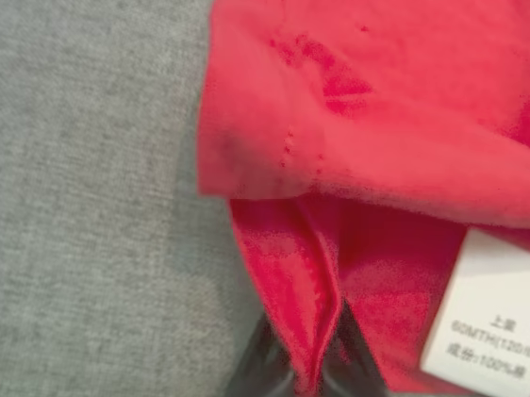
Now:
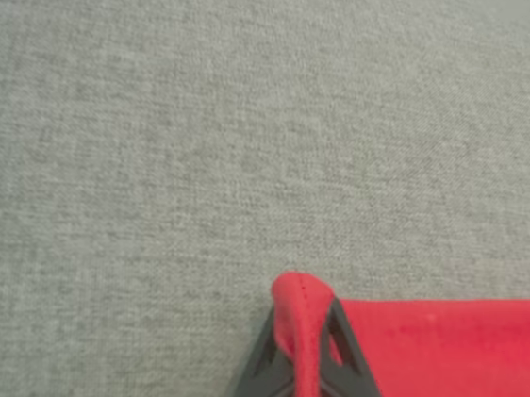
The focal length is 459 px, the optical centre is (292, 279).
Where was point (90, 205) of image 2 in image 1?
out of view
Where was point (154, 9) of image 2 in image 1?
out of view
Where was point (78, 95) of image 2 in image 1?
out of view
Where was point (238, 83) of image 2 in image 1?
out of view
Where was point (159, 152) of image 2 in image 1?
out of view
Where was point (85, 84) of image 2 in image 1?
out of view
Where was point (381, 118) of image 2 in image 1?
out of view
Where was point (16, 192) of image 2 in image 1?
out of view
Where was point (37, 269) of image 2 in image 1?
out of view
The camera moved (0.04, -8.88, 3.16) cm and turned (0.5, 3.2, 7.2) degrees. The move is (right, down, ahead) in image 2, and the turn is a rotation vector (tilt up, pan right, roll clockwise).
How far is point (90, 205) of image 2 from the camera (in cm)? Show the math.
In image 1: out of view, so can't triangulate
Estimated depth ≈ 10.2 cm
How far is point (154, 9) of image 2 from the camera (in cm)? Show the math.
In image 1: out of view, so can't triangulate
Estimated depth ≈ 13.5 cm
